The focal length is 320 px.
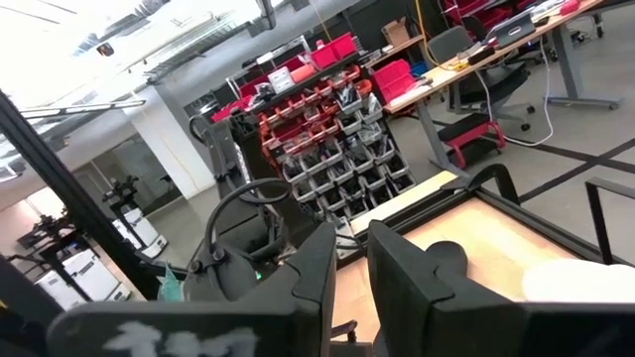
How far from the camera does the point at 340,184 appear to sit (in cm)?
239.5

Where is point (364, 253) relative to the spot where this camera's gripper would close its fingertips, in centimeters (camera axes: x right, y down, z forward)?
(9.2, 14.6, 60.6)

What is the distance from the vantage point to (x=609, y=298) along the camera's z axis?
0.930 ft

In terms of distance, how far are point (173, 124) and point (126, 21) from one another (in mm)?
2003

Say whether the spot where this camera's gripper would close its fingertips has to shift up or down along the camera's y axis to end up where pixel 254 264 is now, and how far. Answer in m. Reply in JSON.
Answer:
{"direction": "down", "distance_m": 0.056}

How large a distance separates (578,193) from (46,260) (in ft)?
15.304

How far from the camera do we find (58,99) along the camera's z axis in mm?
4281

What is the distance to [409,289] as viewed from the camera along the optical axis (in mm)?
68

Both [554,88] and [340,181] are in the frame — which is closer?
[340,181]

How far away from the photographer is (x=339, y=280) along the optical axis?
0.685 m

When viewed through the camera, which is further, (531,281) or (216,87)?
(216,87)

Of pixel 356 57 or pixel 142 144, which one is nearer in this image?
pixel 356 57

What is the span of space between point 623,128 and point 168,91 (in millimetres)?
5709

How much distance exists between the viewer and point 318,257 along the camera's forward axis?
7.7cm

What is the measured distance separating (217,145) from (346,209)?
203.6 centimetres

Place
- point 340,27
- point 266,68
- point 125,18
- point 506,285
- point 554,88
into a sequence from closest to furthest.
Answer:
1. point 506,285
2. point 554,88
3. point 125,18
4. point 266,68
5. point 340,27

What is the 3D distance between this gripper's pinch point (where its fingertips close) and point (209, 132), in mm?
395

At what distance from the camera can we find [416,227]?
71.2cm

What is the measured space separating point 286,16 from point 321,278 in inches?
225.00

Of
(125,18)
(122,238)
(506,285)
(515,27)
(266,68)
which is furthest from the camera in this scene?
(266,68)

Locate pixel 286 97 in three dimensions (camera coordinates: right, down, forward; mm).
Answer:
(-227, -578, 2241)

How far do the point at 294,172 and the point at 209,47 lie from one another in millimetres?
3805

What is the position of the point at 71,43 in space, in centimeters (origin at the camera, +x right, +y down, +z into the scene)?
(-280.7, -155.8, 358.9)

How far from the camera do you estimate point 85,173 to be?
4.996 m

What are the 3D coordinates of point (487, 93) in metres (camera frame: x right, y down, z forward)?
(1.389, -0.710, 2.606)

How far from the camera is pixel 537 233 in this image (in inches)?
20.74

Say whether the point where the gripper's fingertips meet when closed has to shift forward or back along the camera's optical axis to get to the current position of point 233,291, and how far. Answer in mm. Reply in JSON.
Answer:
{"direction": "forward", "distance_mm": 146}
